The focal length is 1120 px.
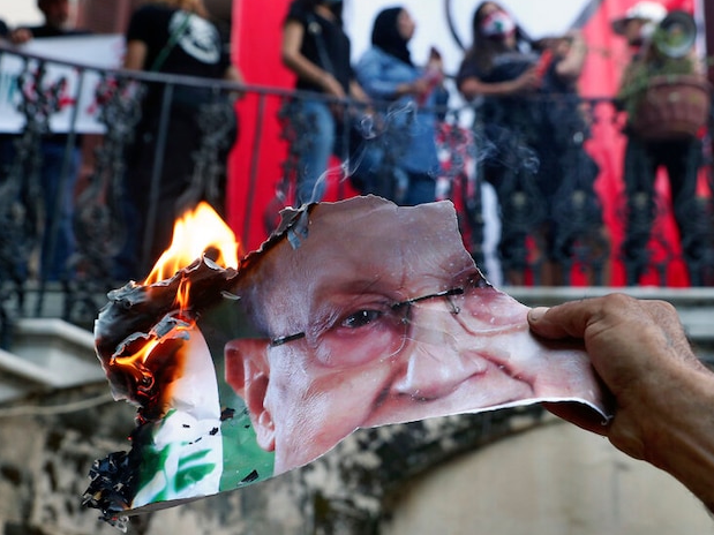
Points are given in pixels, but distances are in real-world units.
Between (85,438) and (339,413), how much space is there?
3438 mm

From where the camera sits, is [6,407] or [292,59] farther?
[292,59]

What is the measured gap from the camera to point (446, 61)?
736cm

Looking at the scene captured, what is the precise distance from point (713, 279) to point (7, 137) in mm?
3986

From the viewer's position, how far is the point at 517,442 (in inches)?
208

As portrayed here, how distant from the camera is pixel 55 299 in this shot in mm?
5572

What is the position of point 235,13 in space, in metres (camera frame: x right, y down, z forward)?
(-0.86, -1.80, 7.94)

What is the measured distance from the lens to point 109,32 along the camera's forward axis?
9.38m

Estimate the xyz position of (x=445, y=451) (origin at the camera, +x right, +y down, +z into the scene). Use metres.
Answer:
(0.41, 0.85, 5.22)

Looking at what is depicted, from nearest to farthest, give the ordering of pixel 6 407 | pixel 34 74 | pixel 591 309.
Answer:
pixel 591 309
pixel 6 407
pixel 34 74

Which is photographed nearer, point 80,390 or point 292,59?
point 80,390

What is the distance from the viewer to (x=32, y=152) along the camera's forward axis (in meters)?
5.40

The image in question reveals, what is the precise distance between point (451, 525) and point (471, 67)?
2.91 meters

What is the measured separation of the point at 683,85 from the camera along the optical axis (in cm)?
616

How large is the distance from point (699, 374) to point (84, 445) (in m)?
3.68

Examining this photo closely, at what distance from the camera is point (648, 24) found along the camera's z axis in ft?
21.8

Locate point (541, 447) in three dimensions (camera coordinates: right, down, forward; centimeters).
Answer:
(86, 84, 527)

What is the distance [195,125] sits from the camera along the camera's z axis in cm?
610

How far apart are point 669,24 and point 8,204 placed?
12.4ft

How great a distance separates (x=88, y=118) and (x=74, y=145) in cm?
18

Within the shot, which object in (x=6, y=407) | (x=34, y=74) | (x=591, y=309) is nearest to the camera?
(x=591, y=309)

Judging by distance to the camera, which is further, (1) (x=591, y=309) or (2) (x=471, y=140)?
(2) (x=471, y=140)

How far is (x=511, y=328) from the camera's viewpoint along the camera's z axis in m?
1.64
